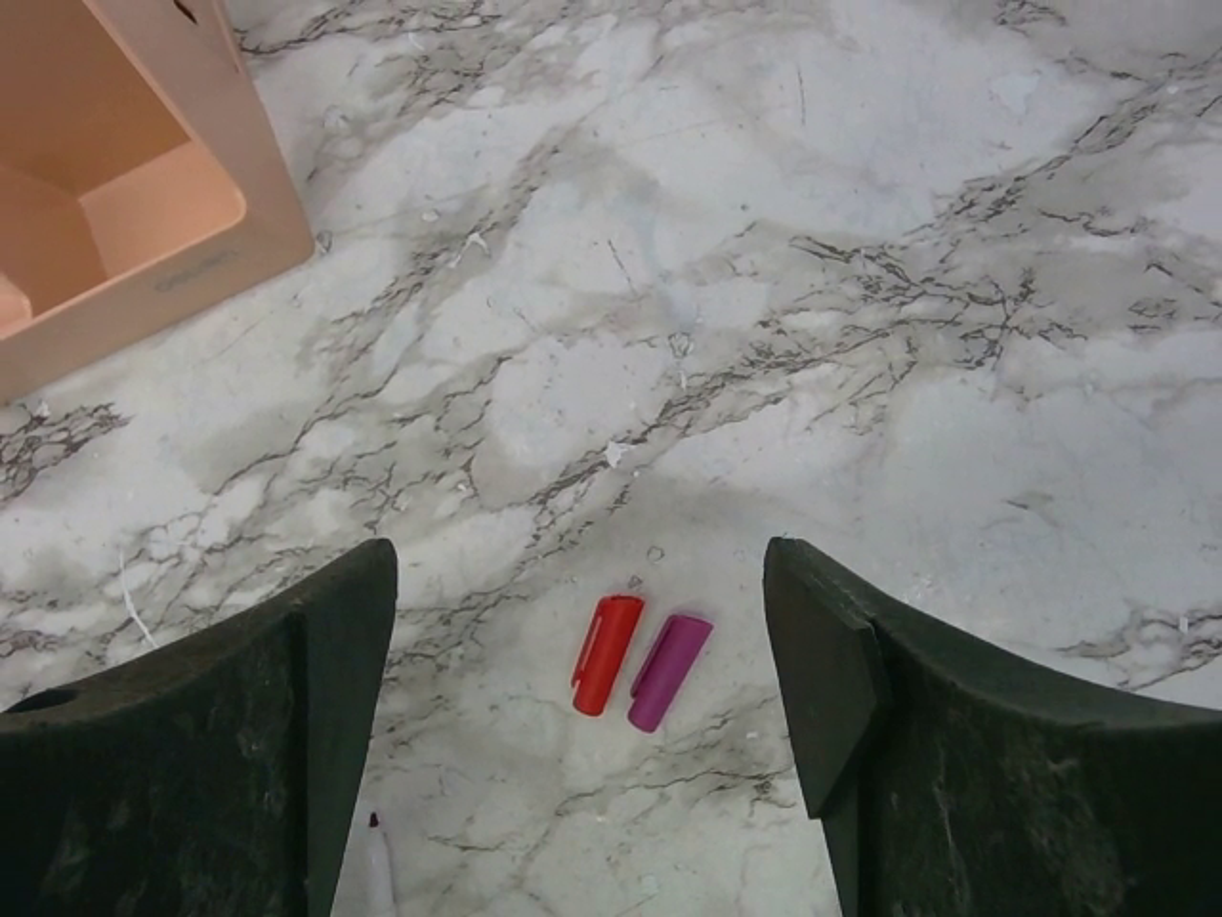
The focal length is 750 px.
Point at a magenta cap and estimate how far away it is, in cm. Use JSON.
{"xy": [680, 639], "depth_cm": 24.8}
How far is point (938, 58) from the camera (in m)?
0.248
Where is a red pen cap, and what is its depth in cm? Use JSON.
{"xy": [617, 612], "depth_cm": 25.0}
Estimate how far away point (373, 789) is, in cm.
27.0
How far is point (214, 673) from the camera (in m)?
0.083
